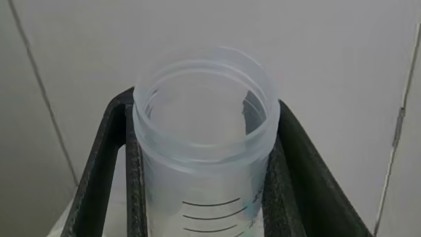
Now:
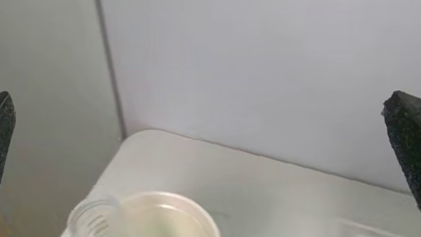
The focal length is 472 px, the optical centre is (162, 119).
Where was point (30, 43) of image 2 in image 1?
[12, 131]
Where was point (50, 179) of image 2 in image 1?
[37, 226]
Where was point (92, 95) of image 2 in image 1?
[56, 164]
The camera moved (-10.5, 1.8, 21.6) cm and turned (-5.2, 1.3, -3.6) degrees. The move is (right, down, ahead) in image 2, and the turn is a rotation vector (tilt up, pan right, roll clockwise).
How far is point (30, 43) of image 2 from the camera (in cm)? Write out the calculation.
In image 1: (12, 131)
Lens distortion: small
Without the rotation = (12, 131) rotated by (5.2, -1.3, 3.6) degrees = (1, 78)
Shift in y = 78 - 43 = 35 px
Pixels from centre = 78 - 119 = -41 px
Depth = (focal length * move down - pixels from centre * move ahead) / shift = (472 * 1.8 - (-41) * 21.6) / 35 = (849.6 - (-885.6)) / 35 = 1735.2 / 35 = 49.6 cm
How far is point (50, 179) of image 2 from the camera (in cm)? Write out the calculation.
In image 1: (37, 226)
Lens distortion: small
Without the rotation = (37, 226) rotated by (5.2, -1.3, 3.6) degrees = (22, 174)
Shift in x = 22 - 50 = -28 px
Pixels from centre = 22 - 162 = -140 px
Depth = (focal length * move right - pixels from centre * move ahead) / shift = (472 * (-10.5) - (-140) * 21.6) / (-28) = (-4956 - (-3024)) / (-28) = -1932 / (-28) = 69.0 cm
